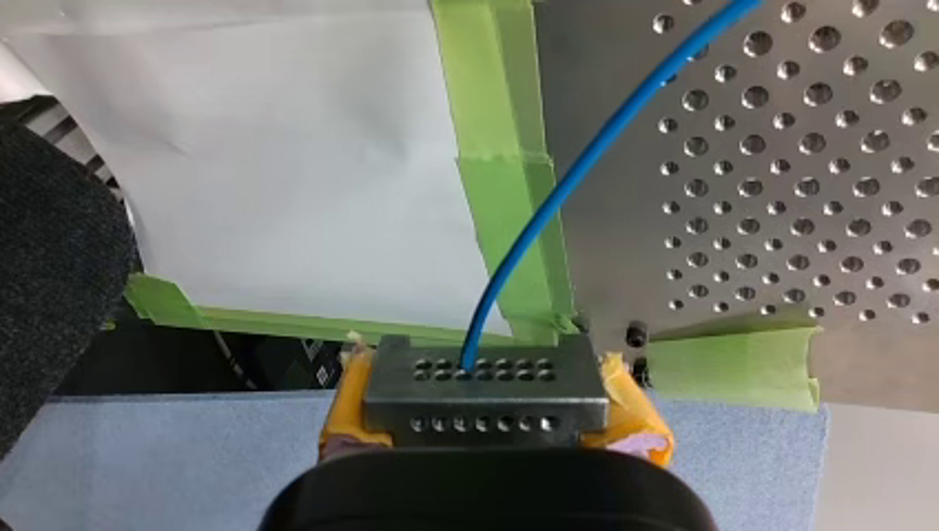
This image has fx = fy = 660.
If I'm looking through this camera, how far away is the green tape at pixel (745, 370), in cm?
32.3

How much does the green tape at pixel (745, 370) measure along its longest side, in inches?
3.0

